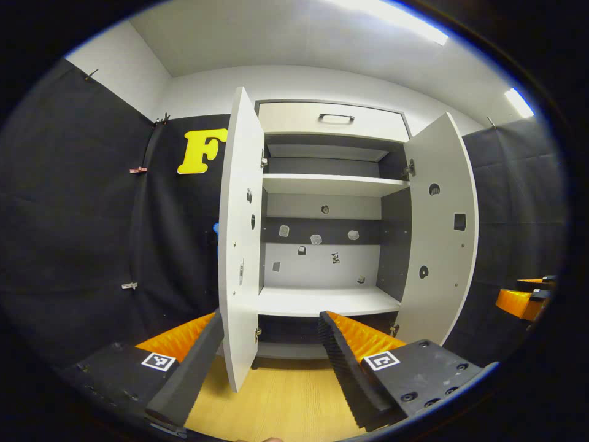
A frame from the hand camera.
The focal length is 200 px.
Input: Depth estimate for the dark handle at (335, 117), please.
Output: ~52.5 cm
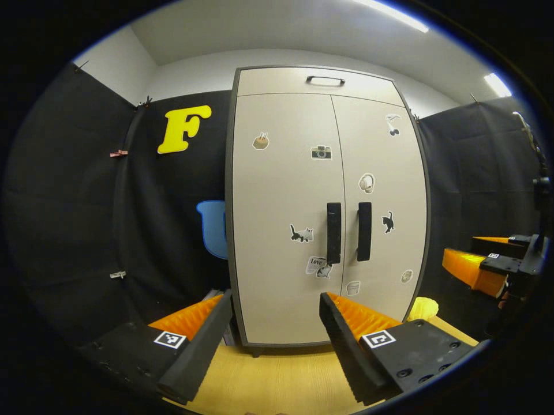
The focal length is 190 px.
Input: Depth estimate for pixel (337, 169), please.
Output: ~40.8 cm
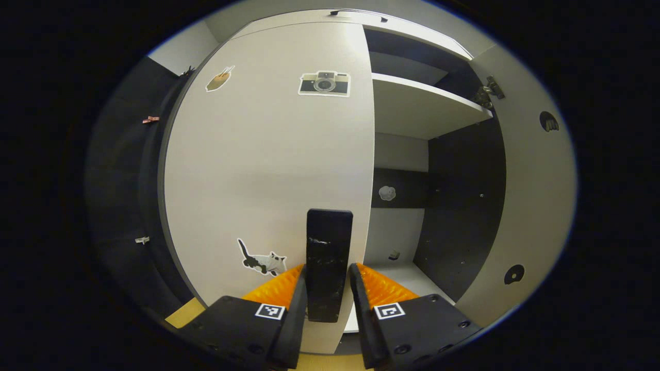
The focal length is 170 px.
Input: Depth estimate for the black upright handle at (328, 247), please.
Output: ~10.8 cm
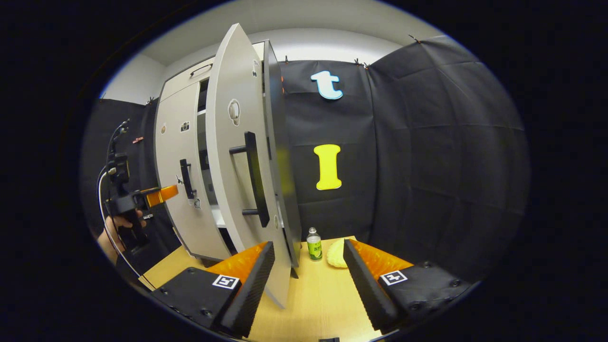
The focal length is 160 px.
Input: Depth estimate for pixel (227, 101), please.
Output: ~12.3 cm
